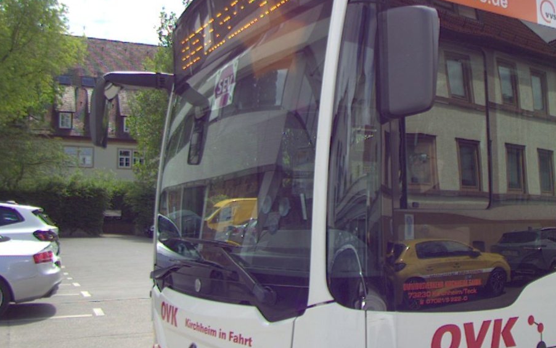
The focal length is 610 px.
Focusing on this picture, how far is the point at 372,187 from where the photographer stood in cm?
300

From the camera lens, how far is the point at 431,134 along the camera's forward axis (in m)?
2.92

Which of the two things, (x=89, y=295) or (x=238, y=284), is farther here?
(x=89, y=295)

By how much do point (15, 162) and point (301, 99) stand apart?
40028 millimetres

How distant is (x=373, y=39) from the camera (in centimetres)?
318

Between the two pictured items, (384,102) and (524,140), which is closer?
(384,102)

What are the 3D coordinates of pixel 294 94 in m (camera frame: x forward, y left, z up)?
(3.82, -0.11, 0.48)

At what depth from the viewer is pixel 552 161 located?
3791mm

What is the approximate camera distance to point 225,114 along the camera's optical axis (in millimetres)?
4933

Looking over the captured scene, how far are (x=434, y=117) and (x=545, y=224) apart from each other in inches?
49.0

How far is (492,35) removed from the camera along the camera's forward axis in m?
2.82

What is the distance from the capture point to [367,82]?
137 inches

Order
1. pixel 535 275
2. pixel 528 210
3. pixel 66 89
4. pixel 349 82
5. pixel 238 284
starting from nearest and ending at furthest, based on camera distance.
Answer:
pixel 535 275 < pixel 528 210 < pixel 349 82 < pixel 238 284 < pixel 66 89

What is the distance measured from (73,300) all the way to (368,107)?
7791 mm

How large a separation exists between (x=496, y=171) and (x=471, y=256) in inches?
27.2

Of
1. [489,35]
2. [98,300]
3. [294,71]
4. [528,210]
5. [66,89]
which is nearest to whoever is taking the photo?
[489,35]

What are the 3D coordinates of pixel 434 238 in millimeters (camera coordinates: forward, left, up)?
(2989, -784, -309)

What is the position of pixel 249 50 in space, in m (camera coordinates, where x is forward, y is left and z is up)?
(4.65, 0.21, 0.89)

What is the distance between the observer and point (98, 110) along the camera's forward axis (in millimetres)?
59566

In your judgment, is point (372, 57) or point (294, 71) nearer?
point (372, 57)

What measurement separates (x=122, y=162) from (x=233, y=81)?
5701cm

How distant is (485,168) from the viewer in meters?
3.67

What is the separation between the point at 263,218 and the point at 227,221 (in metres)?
0.28
